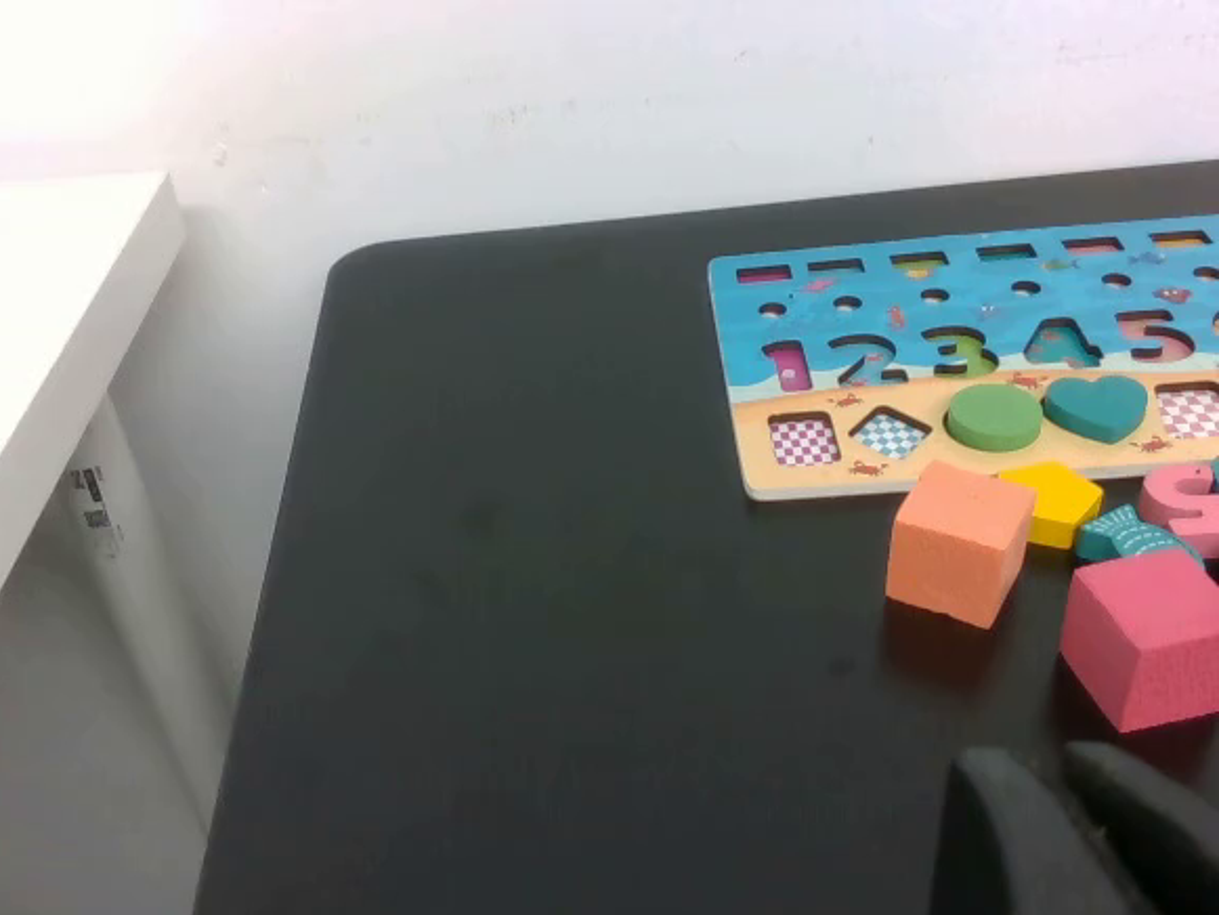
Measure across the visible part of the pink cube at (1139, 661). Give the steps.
Real size ≈ 5.4 cm
Edges: (1139, 555), (1139, 731)
Size in pixels = 731 - 555 = 176 px
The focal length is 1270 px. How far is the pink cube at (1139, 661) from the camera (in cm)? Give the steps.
Depth = focal length × real size / size in pixels = 1270 × 5.4 / 176 = 39.0 cm
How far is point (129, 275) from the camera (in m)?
0.60
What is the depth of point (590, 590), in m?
0.44
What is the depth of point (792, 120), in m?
0.65
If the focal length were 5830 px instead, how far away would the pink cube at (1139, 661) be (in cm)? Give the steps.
Depth = focal length × real size / size in pixels = 5830 × 5.4 / 176 = 178.9 cm
